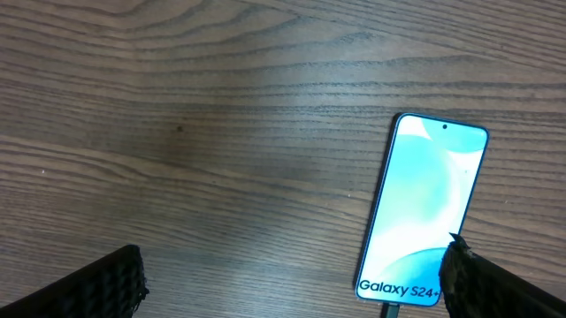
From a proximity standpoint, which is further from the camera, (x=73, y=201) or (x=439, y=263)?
(x=73, y=201)

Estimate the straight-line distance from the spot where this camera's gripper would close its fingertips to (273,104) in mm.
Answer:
139

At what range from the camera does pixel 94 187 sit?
216 mm

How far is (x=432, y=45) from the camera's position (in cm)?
21.2

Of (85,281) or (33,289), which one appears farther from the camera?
(33,289)

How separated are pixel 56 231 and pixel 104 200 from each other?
0.153 feet

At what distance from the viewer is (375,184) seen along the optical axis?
0.753 feet

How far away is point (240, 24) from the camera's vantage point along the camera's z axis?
201 millimetres

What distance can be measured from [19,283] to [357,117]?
0.974 ft

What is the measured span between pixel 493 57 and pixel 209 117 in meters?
0.220

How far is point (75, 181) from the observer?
21.4 cm

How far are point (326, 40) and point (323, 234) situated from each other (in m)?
0.150

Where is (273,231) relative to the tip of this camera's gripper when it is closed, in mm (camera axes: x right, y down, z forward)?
(-7, 25, 137)

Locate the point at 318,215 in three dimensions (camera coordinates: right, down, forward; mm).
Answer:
(28, 45, 232)

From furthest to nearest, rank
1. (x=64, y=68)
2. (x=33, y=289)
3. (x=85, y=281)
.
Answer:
(x=33, y=289), (x=64, y=68), (x=85, y=281)

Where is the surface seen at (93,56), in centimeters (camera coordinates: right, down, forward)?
(-13.3, -7.2, 19.9)

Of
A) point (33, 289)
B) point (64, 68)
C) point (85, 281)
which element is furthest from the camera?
point (33, 289)

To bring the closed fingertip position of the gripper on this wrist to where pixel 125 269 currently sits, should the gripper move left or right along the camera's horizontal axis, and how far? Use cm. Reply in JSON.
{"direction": "left", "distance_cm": 4.1}

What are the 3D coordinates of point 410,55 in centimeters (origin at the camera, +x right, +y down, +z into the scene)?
(9.4, -7.8, 21.2)

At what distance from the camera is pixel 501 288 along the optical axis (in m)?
0.065

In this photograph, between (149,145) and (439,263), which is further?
(149,145)

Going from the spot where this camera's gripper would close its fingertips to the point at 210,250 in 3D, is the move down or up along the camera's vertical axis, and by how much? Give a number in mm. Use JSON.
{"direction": "down", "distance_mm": 40}

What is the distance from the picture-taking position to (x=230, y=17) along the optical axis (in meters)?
0.200

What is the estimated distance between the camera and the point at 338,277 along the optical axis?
244 millimetres

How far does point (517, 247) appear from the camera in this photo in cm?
25.0

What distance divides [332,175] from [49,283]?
0.242m

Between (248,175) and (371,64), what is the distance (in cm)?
12.5
